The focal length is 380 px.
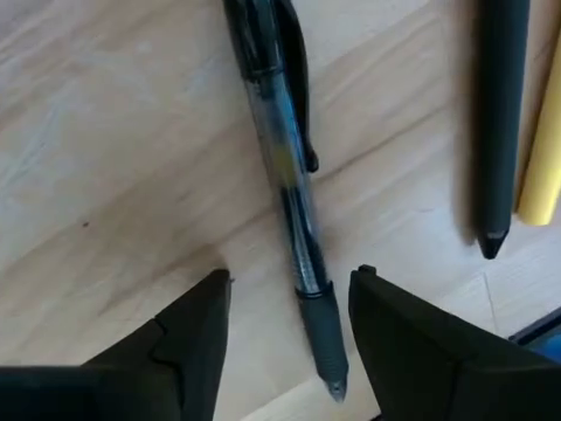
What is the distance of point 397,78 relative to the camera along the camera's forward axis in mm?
98

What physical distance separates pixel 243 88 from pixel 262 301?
61 millimetres

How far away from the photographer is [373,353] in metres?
0.09

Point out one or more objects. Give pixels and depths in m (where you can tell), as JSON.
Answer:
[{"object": "clear black pen", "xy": [283, 176]}, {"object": "table", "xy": [47, 152], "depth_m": 0.079}, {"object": "black pencil", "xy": [499, 117], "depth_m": 0.106}]

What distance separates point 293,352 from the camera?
0.12 m

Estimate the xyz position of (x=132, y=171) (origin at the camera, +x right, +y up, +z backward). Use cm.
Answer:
(-3.5, 0.9, -8.6)

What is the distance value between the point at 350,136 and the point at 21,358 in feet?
0.36

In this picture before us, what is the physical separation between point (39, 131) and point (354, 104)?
7.4 centimetres

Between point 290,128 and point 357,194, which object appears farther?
point 357,194

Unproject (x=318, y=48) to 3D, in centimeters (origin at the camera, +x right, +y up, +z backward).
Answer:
(0.9, 3.8, -8.9)

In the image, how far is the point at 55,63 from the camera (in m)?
0.07

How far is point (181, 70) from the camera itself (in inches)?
3.15

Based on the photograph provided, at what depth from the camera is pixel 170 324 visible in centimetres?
7.0

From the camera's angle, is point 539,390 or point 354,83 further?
point 354,83

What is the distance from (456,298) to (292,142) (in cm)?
9.0

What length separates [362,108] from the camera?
0.10m

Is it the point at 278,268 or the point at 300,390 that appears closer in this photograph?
the point at 278,268

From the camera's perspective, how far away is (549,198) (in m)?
0.12
